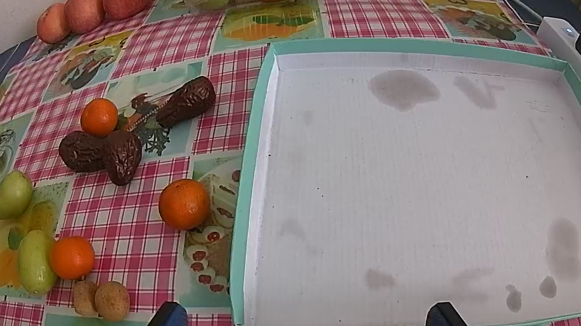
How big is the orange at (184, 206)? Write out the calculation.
Physical size ≈ 3.4 cm
Endpoints: (184, 178), (184, 229)
Size in pixels = 229 - 178 = 51 px
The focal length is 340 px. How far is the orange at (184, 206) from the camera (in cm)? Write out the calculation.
Depth = focal length × physical size / size in pixels = 340 × 3.4 / 51 = 22.7 cm
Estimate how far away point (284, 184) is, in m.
0.236
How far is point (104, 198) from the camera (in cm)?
25.1
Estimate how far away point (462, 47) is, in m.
0.254
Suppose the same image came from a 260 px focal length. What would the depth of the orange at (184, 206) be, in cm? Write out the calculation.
Depth = focal length × physical size / size in pixels = 260 × 3.4 / 51 = 17.3 cm
